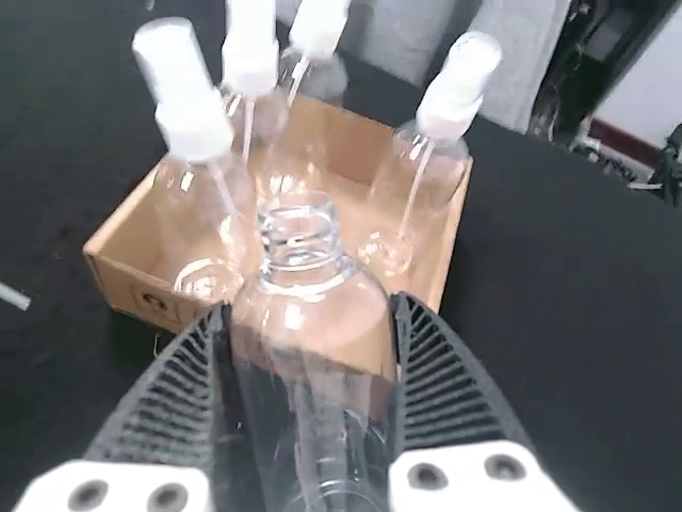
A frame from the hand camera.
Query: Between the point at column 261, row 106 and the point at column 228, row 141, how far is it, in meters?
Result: Roughly 0.05m in a straight line.
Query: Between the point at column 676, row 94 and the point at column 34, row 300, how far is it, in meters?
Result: Roughly 1.81m in a straight line.
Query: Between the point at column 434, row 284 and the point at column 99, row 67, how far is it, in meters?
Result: Roughly 0.29m in a straight line.
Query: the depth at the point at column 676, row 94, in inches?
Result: Depth: 59in.
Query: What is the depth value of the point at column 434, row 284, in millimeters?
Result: About 237mm.
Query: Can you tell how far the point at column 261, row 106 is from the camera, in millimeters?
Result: About 216mm.
